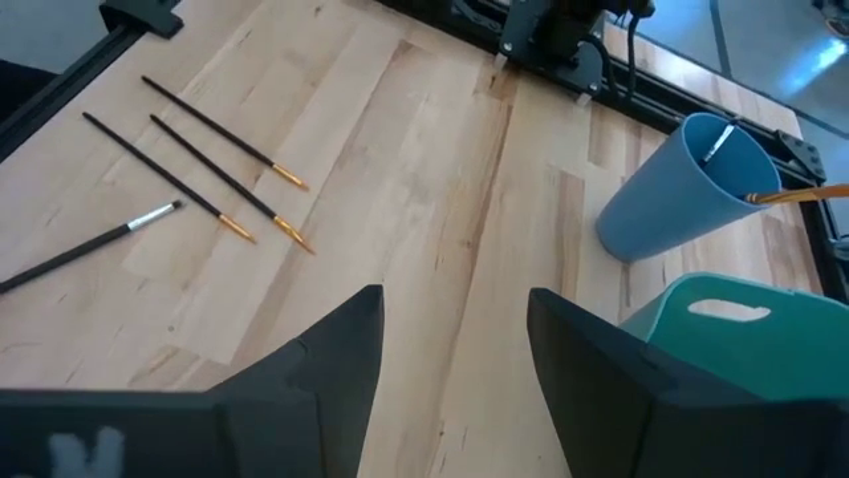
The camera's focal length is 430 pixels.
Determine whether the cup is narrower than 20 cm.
yes
